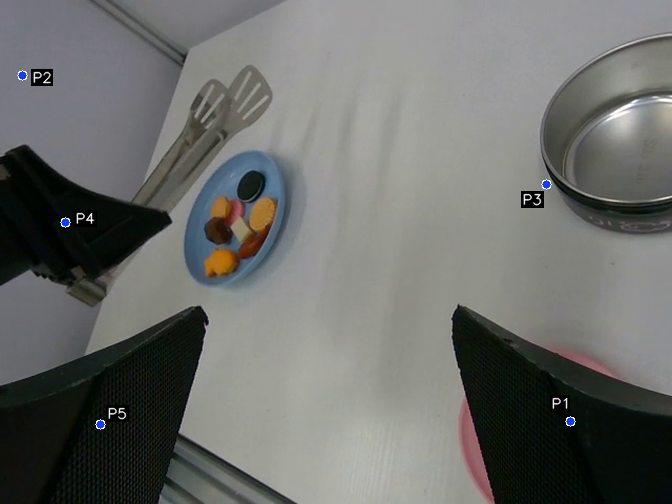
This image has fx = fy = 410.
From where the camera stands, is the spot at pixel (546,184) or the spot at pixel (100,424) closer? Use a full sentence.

Looking at the spot at pixel (546,184) and the spot at pixel (100,424), what sits nearer the lens is the spot at pixel (100,424).

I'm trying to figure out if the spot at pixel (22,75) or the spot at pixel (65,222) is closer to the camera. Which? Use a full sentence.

For the spot at pixel (22,75) versus the spot at pixel (65,222), closer to the camera is the spot at pixel (65,222).

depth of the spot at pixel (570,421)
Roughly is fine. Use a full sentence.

The spot at pixel (570,421) appears at a camera distance of 8 cm.

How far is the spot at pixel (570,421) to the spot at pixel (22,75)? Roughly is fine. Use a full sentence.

A string stretched from the spot at pixel (570,421) to the spot at pixel (22,75) would measure 96 cm.

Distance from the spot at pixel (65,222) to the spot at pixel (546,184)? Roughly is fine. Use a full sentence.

Measured point to point, the spot at pixel (546,184) and the spot at pixel (65,222) are 37 cm apart.

